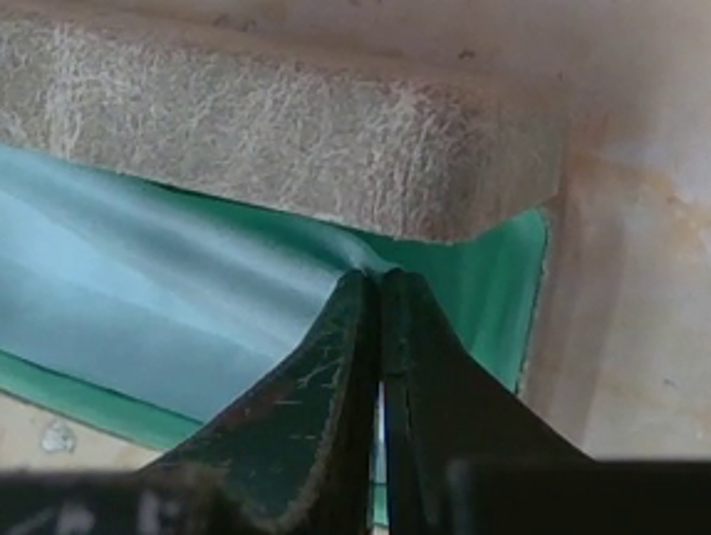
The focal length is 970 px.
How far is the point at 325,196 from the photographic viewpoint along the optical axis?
10.4 cm

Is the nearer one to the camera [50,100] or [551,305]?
[50,100]

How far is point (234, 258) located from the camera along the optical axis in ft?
0.562

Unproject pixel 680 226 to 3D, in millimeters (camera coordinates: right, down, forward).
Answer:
(58, -7, 170)

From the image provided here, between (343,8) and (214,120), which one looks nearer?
(214,120)

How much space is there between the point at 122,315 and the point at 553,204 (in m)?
0.089

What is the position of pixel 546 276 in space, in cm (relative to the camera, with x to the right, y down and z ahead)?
(3.6, 0.1, 18.0)

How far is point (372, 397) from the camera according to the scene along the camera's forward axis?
0.106 m

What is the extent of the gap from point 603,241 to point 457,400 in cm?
9.0

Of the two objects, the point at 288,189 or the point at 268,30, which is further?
the point at 268,30

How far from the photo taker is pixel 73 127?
0.115 meters

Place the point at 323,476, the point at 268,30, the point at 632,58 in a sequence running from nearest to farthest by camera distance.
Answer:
the point at 323,476, the point at 632,58, the point at 268,30

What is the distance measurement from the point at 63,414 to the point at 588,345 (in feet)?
0.360

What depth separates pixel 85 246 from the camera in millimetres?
196

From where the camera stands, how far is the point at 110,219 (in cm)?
18.3

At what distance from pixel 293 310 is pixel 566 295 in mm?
51

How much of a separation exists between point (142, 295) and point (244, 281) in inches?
1.25

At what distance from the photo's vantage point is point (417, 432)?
88 mm

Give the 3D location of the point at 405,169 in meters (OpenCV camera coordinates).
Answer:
(0.005, -0.010, 0.101)

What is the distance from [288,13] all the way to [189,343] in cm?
6.9

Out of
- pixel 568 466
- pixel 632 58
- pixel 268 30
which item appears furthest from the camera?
pixel 268 30

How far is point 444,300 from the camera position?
0.558ft

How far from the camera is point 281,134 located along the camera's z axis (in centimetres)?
10.5
